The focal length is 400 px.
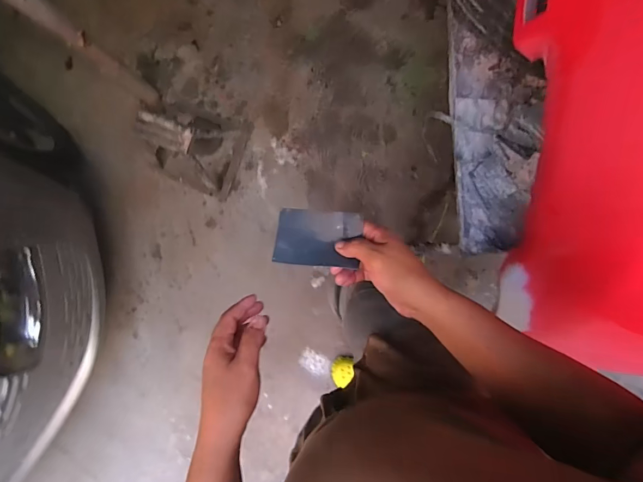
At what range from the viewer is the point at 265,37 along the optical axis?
146.4 cm

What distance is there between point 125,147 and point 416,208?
3.726ft

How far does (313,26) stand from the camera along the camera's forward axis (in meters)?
1.440

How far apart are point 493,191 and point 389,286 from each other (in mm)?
385

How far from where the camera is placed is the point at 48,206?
1026mm

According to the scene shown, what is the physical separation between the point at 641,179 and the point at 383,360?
0.418m

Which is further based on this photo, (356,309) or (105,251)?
(105,251)

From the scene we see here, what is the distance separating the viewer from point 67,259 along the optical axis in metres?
1.079

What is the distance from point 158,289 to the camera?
59.38 inches

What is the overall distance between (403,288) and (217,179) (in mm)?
1169

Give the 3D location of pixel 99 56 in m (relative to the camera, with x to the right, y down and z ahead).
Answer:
(-0.650, -0.538, 1.162)

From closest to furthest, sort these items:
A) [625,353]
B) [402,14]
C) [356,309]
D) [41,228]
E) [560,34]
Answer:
[560,34] < [625,353] < [356,309] < [41,228] < [402,14]

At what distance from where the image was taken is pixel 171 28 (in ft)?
4.895

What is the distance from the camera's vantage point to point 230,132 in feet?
4.717

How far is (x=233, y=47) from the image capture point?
1479mm

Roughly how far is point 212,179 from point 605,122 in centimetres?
124.7

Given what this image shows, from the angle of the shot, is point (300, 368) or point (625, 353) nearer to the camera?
point (625, 353)

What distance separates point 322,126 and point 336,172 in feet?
0.574

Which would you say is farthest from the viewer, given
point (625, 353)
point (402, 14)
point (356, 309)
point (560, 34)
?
point (402, 14)

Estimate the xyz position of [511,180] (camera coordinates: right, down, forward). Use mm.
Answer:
(339, -109, 709)

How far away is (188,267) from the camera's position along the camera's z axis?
4.945 ft

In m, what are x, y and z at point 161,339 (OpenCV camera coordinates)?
(-0.607, 0.372, 1.501)

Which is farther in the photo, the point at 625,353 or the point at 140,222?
the point at 140,222
